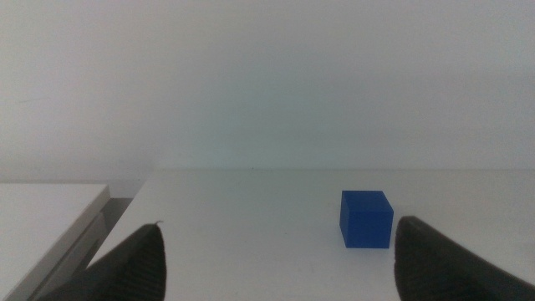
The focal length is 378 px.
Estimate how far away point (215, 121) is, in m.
0.625
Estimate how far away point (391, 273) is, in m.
0.411
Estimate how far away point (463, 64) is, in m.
0.591
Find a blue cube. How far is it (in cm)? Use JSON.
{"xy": [367, 219], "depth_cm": 43.5}
